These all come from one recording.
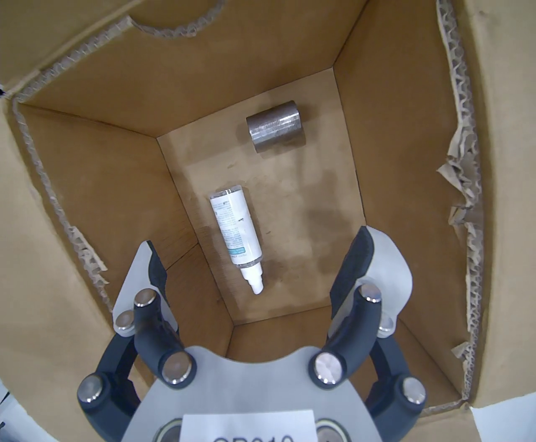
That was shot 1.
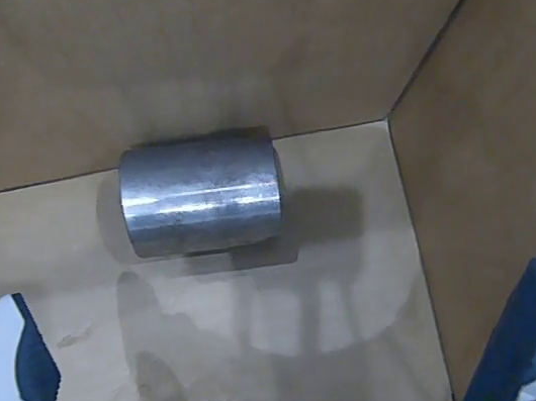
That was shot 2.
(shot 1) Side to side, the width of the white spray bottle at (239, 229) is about 38 mm.
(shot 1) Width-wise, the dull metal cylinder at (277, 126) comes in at 35 mm.
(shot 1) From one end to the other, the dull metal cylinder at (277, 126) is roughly 53 mm.
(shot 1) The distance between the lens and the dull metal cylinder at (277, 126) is 199 mm.
